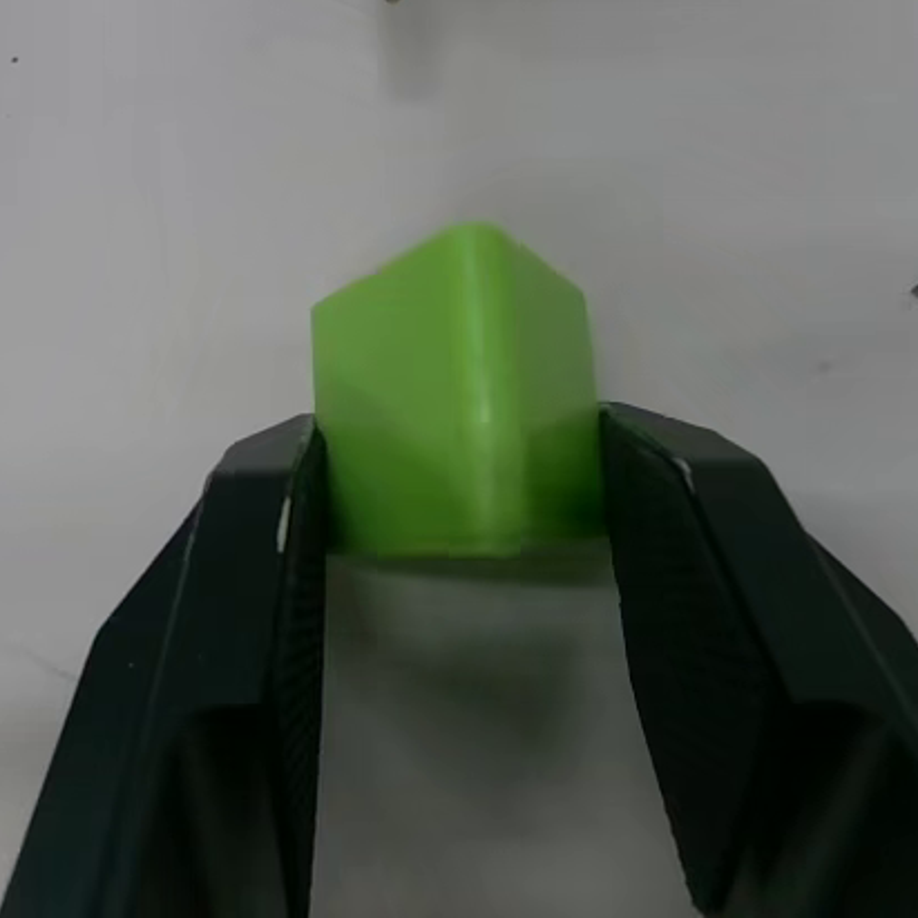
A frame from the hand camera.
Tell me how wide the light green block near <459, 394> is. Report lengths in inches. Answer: Approx. 1.2 inches
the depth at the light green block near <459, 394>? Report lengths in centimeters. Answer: Approx. 7.9 centimeters
